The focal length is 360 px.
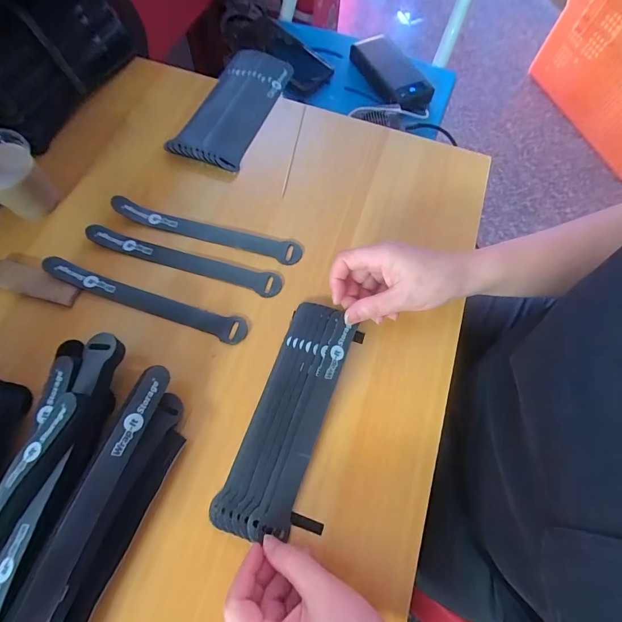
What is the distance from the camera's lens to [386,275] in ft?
1.018

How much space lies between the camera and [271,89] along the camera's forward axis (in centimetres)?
48.9

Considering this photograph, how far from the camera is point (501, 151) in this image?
1298 mm

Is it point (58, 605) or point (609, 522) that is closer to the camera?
point (609, 522)

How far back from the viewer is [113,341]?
0.301m

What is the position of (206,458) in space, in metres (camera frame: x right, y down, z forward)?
(-0.088, 0.125, 0.304)

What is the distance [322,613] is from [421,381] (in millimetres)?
189

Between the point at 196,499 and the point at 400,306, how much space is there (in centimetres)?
23.3

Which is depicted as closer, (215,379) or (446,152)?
(215,379)

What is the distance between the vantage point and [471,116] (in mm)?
1400

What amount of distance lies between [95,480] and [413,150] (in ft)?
1.521

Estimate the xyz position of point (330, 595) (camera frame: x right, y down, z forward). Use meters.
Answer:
(0.013, 0.182, 0.230)

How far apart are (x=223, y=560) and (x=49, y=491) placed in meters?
0.133

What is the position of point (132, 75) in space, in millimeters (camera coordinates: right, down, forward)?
(-251, -331, 503)

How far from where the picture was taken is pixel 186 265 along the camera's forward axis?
0.371 m

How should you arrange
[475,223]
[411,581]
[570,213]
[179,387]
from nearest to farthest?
[411,581] < [179,387] < [475,223] < [570,213]

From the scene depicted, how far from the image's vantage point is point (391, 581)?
10.78 inches

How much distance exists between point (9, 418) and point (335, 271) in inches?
11.60

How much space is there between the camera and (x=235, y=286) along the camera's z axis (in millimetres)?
361

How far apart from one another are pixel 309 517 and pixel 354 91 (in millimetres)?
661

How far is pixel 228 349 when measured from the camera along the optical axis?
335 mm

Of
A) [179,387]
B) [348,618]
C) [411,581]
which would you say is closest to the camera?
[348,618]

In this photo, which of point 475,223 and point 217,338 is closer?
point 217,338
